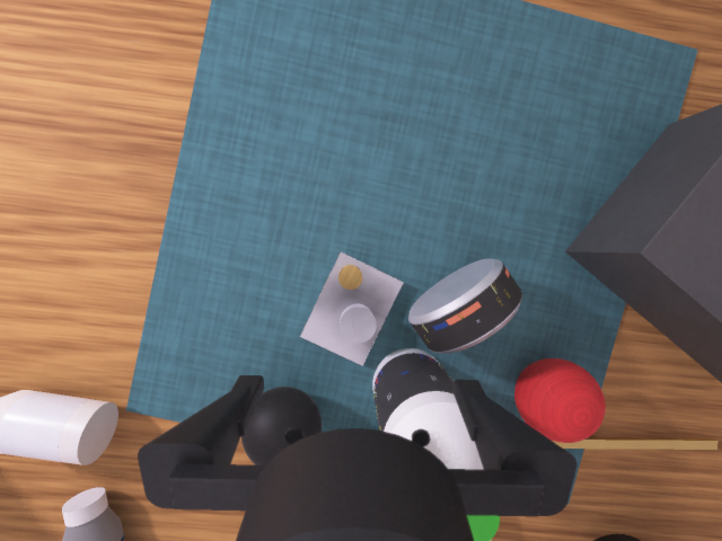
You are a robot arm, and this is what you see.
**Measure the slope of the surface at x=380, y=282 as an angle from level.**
0°

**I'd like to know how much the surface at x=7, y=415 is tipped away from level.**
39°

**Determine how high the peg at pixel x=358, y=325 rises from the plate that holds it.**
0.016 meters

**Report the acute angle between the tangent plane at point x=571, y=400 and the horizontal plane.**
25°

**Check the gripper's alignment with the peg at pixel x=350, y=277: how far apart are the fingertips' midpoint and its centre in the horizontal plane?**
0.034 meters

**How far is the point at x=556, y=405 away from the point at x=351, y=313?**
0.172 meters

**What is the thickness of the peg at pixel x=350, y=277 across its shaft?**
0.020 meters

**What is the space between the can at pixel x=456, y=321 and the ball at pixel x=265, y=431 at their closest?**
0.104 meters

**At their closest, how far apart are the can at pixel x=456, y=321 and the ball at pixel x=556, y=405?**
0.065 meters

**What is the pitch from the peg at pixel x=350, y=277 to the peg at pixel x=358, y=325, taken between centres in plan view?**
0.041 meters

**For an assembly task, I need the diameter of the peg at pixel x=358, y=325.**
0.031 meters

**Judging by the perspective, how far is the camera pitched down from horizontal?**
86°

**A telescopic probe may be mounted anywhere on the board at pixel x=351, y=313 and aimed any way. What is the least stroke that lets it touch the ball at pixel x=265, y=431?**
0.039 meters

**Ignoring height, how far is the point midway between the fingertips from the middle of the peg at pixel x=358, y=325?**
0.007 meters

